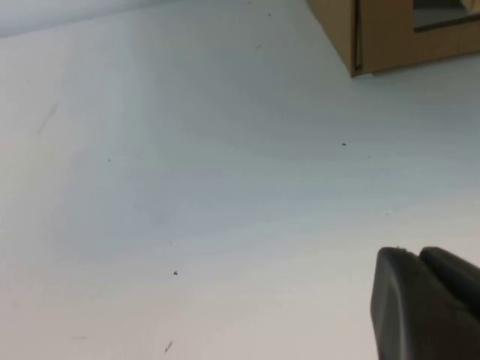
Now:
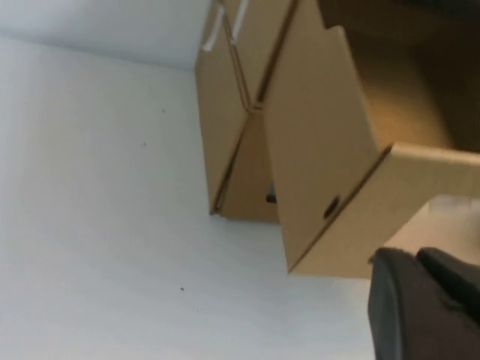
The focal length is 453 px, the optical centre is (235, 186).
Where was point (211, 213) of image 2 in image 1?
[353, 76]
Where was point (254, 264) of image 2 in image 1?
[422, 107]
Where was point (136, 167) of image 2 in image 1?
[259, 69]
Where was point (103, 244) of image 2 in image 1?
[247, 133]
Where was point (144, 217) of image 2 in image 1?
[281, 103]
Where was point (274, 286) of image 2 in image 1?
[456, 119]
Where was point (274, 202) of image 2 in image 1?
[423, 32]
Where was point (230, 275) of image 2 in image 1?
[397, 124]
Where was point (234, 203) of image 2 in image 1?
[375, 50]
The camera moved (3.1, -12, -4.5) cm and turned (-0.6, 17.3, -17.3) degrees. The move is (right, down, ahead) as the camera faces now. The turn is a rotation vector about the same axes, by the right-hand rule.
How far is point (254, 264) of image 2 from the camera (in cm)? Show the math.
In image 1: (422, 107)
Lens distortion: small
With the camera's turn undone = (422, 107) rotated by (0.6, -17.3, 17.3) degrees = (292, 144)
Shift in y = 144 − 264 = -120 px
Pixels from centre = 144 − 186 = -42 px
Depth = (focal length × move down − pixels from centre × move ahead) ÷ shift = (453 × (-12) − (-42) × (-4.5)) ÷ (-120) = (-5436 − 189) ÷ (-120) = -5625 ÷ (-120) = 46.9 cm
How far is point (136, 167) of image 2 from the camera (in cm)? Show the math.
In image 1: (259, 69)
Lens distortion: small
With the camera's turn undone = (259, 69) rotated by (0.6, -17.3, 17.3) degrees = (158, 54)
Shift in y = 54 − 167 = -113 px
Pixels from centre = 54 − 186 = -132 px
Depth = (focal length × move down − pixels from centre × move ahead) ÷ shift = (453 × (-12) − (-132) × (-4.5)) ÷ (-113) = (-5436 − 594) ÷ (-113) = -6030 ÷ (-113) = 53.4 cm
